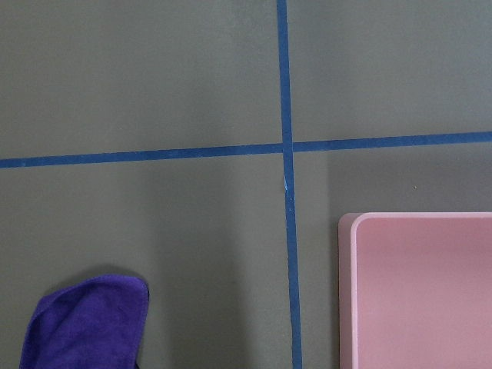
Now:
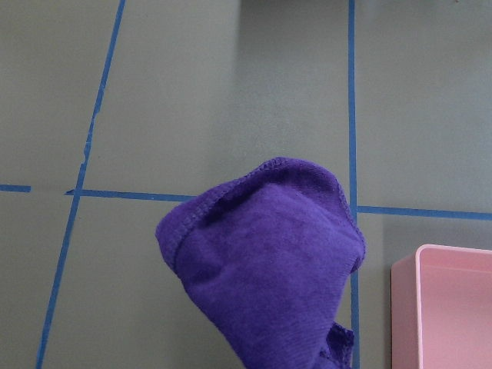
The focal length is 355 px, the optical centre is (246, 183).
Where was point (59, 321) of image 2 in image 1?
out of view
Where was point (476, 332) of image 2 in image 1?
[446, 292]
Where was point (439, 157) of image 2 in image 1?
[409, 57]
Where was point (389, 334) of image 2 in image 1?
[336, 303]
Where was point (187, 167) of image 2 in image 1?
[59, 116]
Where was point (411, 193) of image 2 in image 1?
[368, 115]
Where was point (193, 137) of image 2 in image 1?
[60, 70]
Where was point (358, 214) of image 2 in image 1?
[295, 153]
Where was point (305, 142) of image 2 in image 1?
[216, 57]
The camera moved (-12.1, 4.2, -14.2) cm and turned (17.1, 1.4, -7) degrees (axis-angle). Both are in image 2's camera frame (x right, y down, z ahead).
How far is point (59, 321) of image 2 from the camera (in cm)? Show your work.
Match in image 1: out of view, so can't triangulate
Depth ≈ 47.1 cm
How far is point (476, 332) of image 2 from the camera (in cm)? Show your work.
Match in image 1: (446, 292)
Lens distortion: small
With the camera's turn undone = (446, 292) rotated by (-17.1, -1.4, 7) degrees = (443, 450)
Parallax in y = 450 - 332 = 118 px
Pixels from centre = 450 - 183 = 267 px
Depth = (focal length · move down - pixels from centre · move ahead) / parallax = (355 · 4.2 - 267 · (-14.2)) / 118 = (1491 - (-3791.4)) / 118 = 5282.4 / 118 = 44.8 cm
